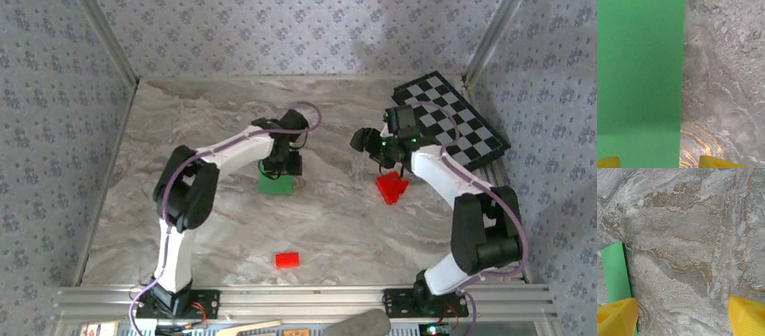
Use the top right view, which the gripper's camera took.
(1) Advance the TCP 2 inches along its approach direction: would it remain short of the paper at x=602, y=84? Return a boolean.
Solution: False
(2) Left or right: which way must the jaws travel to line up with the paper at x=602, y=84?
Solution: Left
